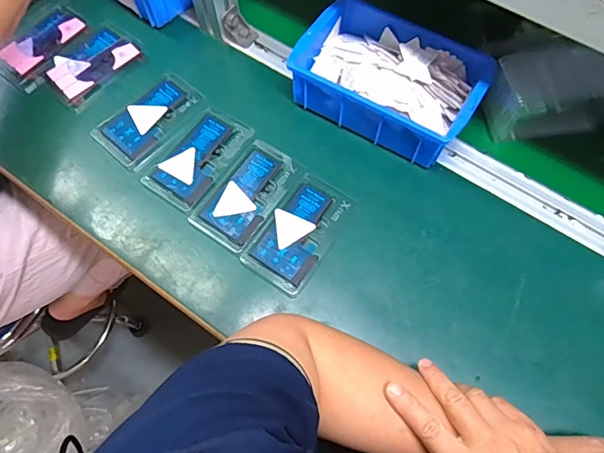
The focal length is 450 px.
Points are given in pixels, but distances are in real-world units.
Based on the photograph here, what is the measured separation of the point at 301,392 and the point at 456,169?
13.46 inches

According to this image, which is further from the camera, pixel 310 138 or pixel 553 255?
pixel 310 138

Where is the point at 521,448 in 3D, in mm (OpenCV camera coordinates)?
(161, 163, 330)

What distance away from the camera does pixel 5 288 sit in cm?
63.8

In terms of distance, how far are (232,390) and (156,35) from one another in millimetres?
522

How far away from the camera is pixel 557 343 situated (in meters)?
0.433

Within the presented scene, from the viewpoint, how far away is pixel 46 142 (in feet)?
1.770

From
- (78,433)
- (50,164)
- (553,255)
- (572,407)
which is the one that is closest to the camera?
(572,407)

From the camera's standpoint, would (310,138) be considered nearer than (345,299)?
No

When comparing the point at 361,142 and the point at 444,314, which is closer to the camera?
the point at 444,314

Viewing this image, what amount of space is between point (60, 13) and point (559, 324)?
70.5 centimetres

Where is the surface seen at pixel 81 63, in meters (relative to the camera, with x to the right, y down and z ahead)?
(-0.276, -0.204, 0.571)

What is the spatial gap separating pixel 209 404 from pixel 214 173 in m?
0.339

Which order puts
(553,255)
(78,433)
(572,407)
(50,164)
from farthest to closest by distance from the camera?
(78,433), (50,164), (553,255), (572,407)

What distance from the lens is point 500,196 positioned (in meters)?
0.510

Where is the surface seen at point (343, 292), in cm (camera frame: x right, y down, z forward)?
(4.2, 6.7, 46.3)

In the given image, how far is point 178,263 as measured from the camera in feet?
1.556

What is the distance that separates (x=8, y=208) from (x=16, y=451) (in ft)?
1.627

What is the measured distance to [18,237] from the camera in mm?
632

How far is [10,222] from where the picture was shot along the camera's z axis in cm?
63.2

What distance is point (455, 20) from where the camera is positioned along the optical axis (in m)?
0.598

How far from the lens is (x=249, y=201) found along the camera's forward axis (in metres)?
0.494

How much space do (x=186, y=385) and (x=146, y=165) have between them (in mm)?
341
